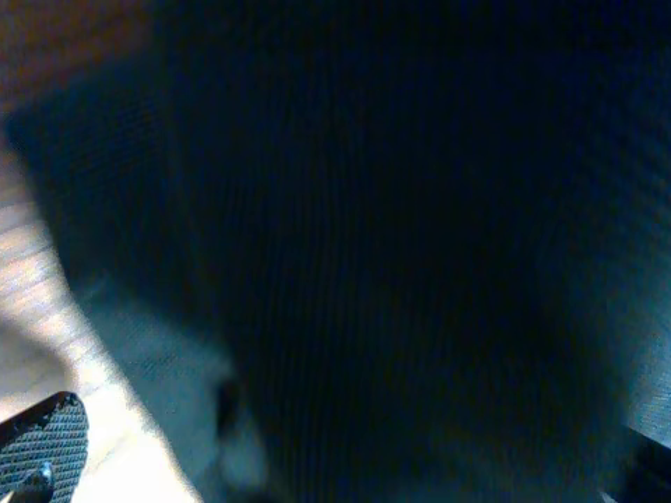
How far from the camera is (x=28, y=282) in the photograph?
77mm

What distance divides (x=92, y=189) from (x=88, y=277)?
1.8cm

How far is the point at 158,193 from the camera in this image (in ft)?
0.253

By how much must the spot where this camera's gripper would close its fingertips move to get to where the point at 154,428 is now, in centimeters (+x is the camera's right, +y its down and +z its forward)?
(-3.6, 1.0, 1.5)

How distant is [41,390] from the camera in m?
0.090

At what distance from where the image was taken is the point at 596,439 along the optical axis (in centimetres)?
8.0

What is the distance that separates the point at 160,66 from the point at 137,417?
0.265 ft

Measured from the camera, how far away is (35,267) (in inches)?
2.98

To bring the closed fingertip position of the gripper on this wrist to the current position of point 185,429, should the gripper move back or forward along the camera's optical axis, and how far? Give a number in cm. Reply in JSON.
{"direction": "forward", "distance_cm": 1.8}

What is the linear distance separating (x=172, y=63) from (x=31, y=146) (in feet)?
0.083

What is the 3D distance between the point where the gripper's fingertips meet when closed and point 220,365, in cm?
2.2

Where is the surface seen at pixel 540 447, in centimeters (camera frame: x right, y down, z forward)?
(3.6, 3.5, 8.3)

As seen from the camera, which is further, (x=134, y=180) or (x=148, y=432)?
(x=148, y=432)

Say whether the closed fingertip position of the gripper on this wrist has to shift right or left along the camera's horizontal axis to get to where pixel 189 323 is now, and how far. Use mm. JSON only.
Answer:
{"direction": "left", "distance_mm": 22}

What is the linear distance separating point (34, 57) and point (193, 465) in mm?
107

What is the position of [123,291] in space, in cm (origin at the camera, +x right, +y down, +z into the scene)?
(-4.1, 0.8, 8.5)

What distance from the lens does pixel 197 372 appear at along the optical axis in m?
0.103

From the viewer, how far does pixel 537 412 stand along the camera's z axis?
8.4cm

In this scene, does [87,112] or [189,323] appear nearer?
[87,112]

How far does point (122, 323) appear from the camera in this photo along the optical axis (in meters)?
0.089

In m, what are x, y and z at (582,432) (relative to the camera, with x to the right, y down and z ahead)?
(0.043, 0.032, 0.082)

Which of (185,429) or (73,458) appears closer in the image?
(73,458)

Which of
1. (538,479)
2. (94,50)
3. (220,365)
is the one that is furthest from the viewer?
(220,365)

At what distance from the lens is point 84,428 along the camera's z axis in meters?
0.092

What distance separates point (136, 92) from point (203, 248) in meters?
0.029

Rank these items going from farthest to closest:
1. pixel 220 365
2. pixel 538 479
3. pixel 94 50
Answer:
1. pixel 220 365
2. pixel 538 479
3. pixel 94 50
